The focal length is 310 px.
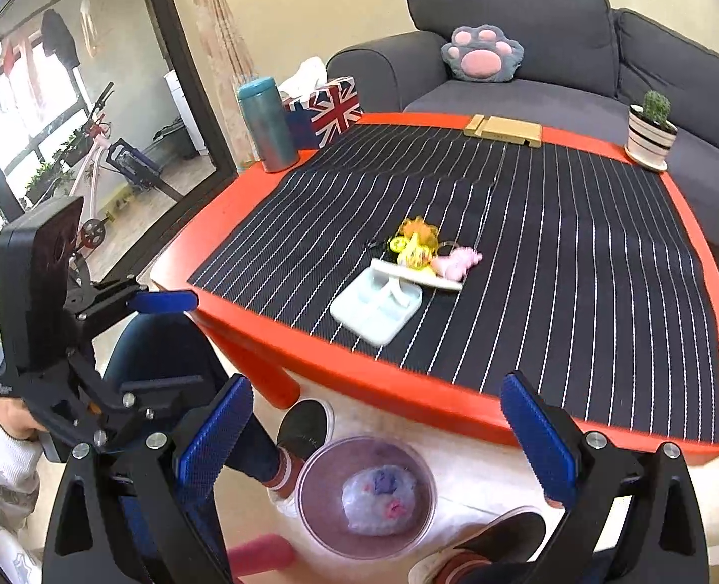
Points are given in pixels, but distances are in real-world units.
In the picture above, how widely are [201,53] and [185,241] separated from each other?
134.8 cm

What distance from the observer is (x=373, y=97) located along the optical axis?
27.86 inches

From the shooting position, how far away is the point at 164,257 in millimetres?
397

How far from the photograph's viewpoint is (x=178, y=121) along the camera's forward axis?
2.107 metres

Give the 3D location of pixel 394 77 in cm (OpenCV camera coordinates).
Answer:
(8.3, -54.9, 64.9)

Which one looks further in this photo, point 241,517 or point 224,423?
point 241,517

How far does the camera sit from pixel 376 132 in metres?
0.503

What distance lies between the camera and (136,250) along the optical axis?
1247 mm

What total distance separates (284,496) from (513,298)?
548 mm

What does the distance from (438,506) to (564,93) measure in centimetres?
119.6

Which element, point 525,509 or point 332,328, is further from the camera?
point 525,509

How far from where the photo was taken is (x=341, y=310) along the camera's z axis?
24.7 cm

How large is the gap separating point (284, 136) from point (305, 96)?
0.092 m

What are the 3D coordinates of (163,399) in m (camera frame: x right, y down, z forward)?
(-0.100, 0.054, 0.127)

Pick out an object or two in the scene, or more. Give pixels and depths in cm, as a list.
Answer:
- red table (425,397): 19.6 cm
- crumpled pale wrapper (375,503): 50.1 cm
- pale blue compartment tray (377,310): 24.1 cm
- flag tissue box (329,111): 49.1 cm
- translucent purple bin (314,468): 43.2 cm

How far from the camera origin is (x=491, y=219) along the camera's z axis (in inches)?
11.49

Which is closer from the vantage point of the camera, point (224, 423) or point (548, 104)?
point (224, 423)

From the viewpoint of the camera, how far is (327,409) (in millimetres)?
680
